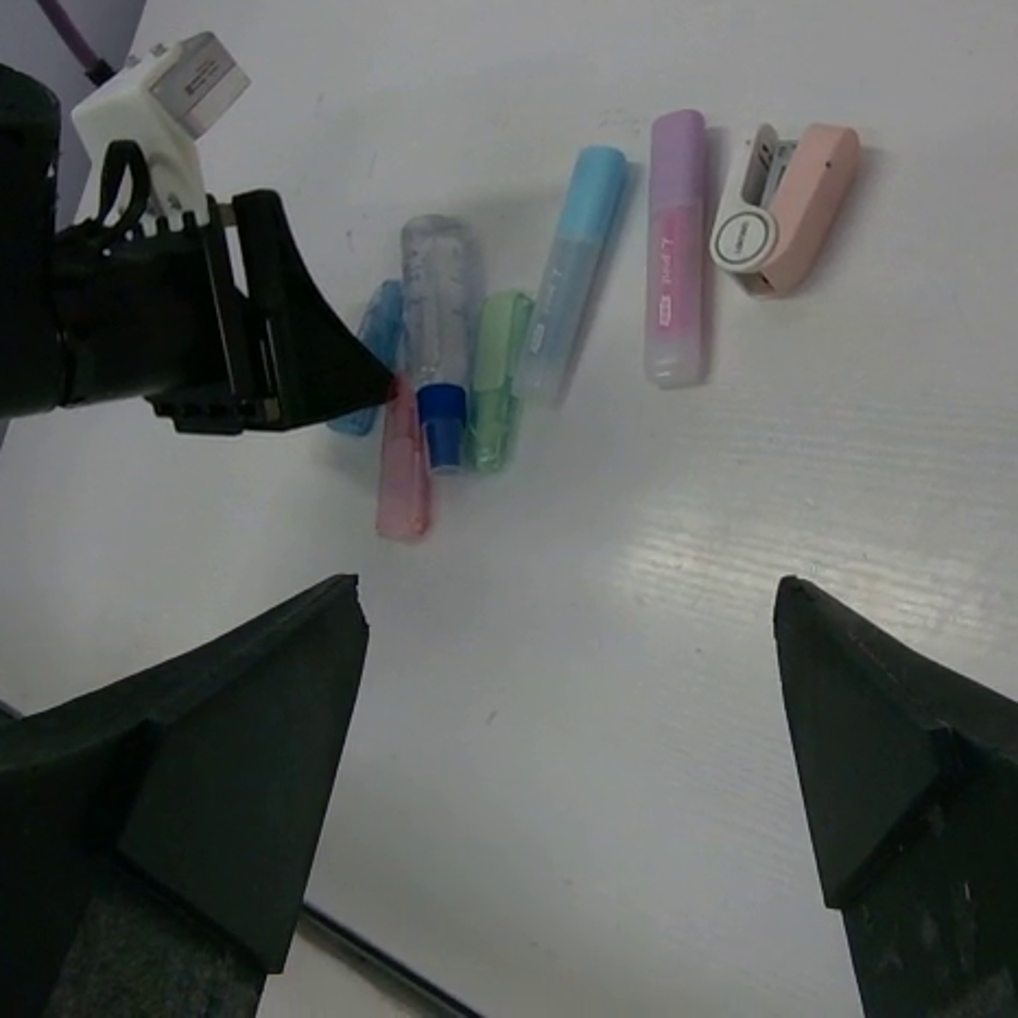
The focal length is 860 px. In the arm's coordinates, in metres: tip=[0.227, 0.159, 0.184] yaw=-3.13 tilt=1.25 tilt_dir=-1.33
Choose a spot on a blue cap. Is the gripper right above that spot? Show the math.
Blue cap: at (597, 178)
Where the gripper would land: (870, 674)
Error right in the picture ~ -0.094 m
Error up in the picture ~ 0.215 m
Picture right, in the arm's axes = (cos(yaw), sin(yaw)) = (cos(-3.13), sin(-3.13)) = (-1.000, -0.012)
Picture up, in the arm's axes = (-sin(yaw), cos(yaw)) = (0.012, -1.000)
Move = error right * picture right + error up * picture up = -0.094 * (-1.000, -0.012) + 0.215 * (0.012, -1.000) = (0.097, -0.214) m
New position = tip + move = (0.227, 0.159) + (0.097, -0.214) = (0.324, -0.055) m
Length of the move = sqrt(0.097**2 + (-0.214)**2) = 0.235 m
Lined up (within 0.02 m)? 0.235 >= 0.02, so no
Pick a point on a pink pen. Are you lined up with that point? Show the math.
Pink pen: at (676, 324)
Where the gripper would land: (870, 674)
Error right in the picture ~ -0.059 m
Error up in the picture ~ 0.137 m
Picture right, in the arm's axes = (cos(yaw), sin(yaw)) = (cos(-3.13), sin(-3.13)) = (-1.000, -0.012)
Picture up, in the arm's axes = (-sin(yaw), cos(yaw)) = (0.012, -1.000)
Move = error right * picture right + error up * picture up = -0.059 * (-1.000, -0.012) + 0.137 * (0.012, -1.000) = (0.061, -0.136) m
New position = tip + move = (0.227, 0.159) + (0.061, -0.136) = (0.288, 0.023) m
Length of the move = sqrt(0.061**2 + (-0.136)**2) = 0.149 m
Lined up (within 0.02 m)? 0.149 >= 0.02, so no
